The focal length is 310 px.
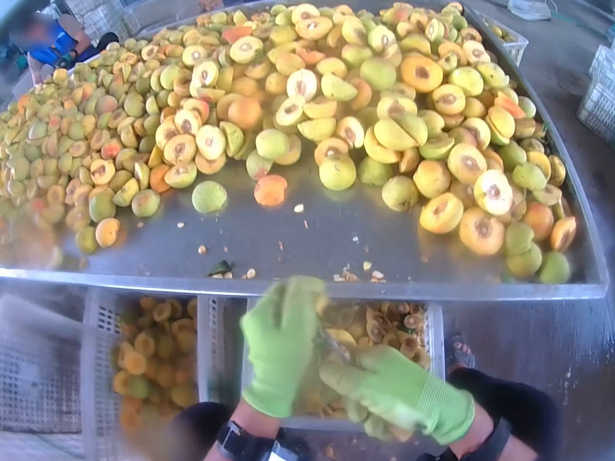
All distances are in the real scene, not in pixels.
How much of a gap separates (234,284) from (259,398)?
0.582ft

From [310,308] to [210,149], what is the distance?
38.3cm

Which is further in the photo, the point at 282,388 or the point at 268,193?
the point at 268,193

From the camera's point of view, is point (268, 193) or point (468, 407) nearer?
point (468, 407)

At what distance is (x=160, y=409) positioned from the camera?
601mm

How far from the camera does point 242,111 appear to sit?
53.9 cm

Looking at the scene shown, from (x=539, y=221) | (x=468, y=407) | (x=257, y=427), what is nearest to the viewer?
(x=468, y=407)

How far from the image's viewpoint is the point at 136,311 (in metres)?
0.72

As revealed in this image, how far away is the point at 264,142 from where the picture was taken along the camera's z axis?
51.1cm

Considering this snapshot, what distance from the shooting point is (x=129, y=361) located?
59.2cm

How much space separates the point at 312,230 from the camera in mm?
486

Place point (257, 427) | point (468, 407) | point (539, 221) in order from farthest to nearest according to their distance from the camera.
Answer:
point (539, 221) → point (257, 427) → point (468, 407)

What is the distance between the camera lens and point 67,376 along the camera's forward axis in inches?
27.30

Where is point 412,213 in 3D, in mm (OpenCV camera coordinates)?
(166, -30, 478)

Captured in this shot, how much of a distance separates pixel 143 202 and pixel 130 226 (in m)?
0.07

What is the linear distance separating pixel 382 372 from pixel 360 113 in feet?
1.46

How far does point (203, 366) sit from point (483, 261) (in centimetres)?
52.6

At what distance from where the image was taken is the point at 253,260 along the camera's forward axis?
18.69 inches

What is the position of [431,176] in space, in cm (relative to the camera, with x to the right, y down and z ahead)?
(18.6, -8.6, 44.7)

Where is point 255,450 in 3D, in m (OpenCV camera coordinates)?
(-0.050, 0.203, 0.236)

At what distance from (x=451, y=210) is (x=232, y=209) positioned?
0.35m

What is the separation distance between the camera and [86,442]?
0.46 meters

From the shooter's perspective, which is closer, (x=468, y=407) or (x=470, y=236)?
(x=468, y=407)
